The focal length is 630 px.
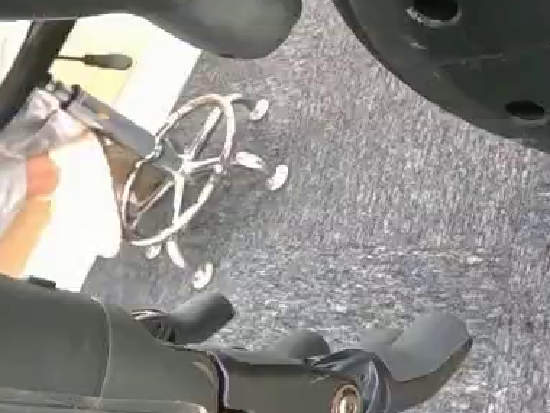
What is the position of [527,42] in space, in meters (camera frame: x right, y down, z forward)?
(0.043, -0.028, 0.102)

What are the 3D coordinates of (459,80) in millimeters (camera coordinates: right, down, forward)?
(36, -24, 119)

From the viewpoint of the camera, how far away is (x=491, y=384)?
2.402 ft

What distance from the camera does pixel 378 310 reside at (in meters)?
0.888

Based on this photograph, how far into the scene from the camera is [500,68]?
111 mm

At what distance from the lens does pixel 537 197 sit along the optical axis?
2.628ft

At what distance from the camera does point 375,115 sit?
1064 mm

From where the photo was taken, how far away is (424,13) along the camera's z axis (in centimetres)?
10.6

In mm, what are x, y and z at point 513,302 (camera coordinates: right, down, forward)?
(291, 116, 761)

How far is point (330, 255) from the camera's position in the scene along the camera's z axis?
3.256ft

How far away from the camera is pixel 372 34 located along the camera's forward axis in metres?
0.118

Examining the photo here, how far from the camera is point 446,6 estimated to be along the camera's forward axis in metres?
0.105
